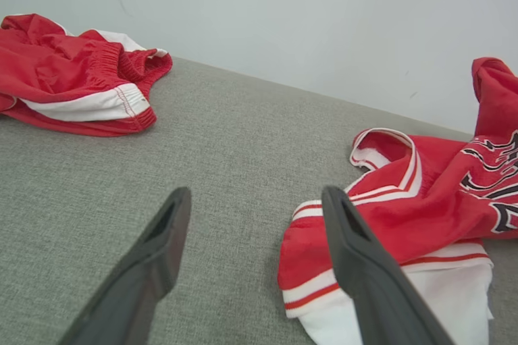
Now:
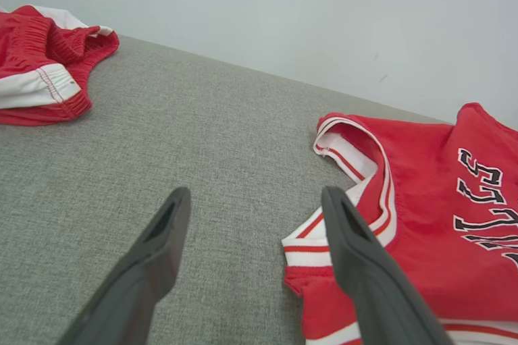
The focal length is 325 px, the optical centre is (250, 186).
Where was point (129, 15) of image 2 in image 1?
[173, 36]
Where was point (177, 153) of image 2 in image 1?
[230, 162]
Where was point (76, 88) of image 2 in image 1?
[146, 104]
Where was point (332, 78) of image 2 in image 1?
[364, 94]
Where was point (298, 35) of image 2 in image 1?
[332, 53]
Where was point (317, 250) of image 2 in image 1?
hidden
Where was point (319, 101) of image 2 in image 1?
[354, 116]
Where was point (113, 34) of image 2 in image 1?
[167, 55]
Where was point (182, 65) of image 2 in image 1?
[227, 83]
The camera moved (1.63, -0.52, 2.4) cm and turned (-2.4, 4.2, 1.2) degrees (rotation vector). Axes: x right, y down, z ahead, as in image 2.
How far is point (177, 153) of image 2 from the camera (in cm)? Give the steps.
Same point in image 1: (230, 162)
Lens distortion: small
Without the rotation = (230, 162) rotated by (2.4, -4.2, -1.2) degrees = (205, 149)
Disparity in x = 205 - 177 = 28 px
Pixels from centre = 205 - 250 = -45 px
Depth = (focal length * move right - pixels from centre * move ahead) / disparity = (325 * 1.63 - (-45) * 2.4) / 28 = (529.75 - (-108)) / 28 = 637.75 / 28 = 22.8 cm
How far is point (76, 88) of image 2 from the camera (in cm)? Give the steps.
Same point in image 1: (146, 104)
Lens distortion: small
Without the rotation = (146, 104) rotated by (2.4, -4.2, -1.2) degrees = (116, 89)
Disparity in x = 116 - 76 = 40 px
Pixels from centre = 116 - 250 = -134 px
Depth = (focal length * move right - pixels from centre * move ahead) / disparity = (325 * 1.63 - (-134) * 2.4) / 40 = (529.75 - (-321.6)) / 40 = 851.35 / 40 = 21.3 cm
